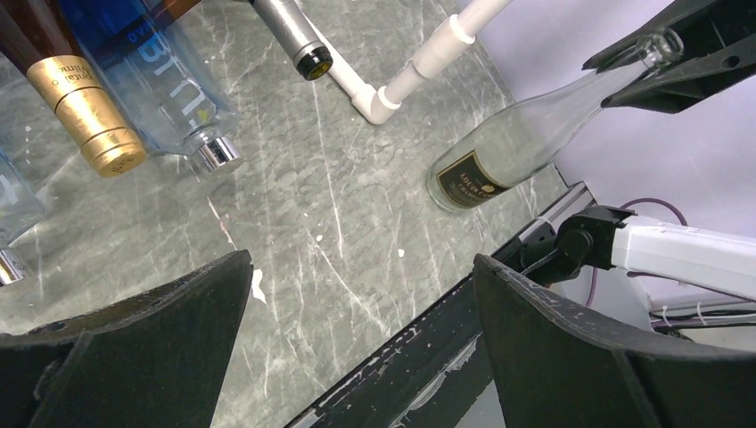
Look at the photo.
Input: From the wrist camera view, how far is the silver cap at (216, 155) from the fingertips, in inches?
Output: Approx. 8.0 inches.
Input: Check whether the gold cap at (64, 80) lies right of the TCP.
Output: No.
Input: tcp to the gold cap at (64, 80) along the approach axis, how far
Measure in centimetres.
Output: Approx. 10.1 centimetres.
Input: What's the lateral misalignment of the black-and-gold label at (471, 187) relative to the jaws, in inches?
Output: Right 4.6 inches.
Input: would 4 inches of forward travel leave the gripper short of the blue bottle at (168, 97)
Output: Yes.
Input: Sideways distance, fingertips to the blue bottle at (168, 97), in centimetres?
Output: Left 17.1 centimetres.
